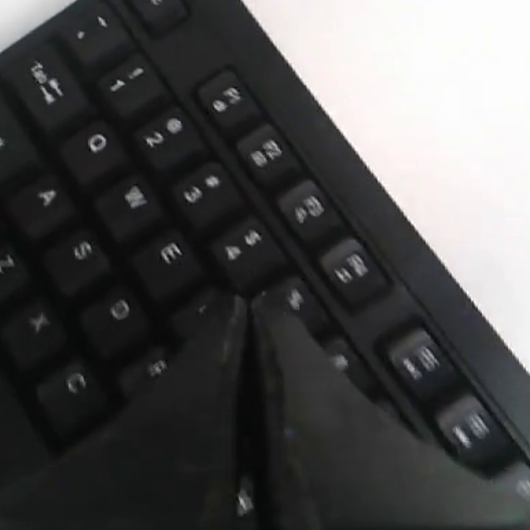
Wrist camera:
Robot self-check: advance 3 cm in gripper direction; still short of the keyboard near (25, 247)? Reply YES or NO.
YES.

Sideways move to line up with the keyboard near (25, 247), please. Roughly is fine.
0.06 m to the left, more or less.

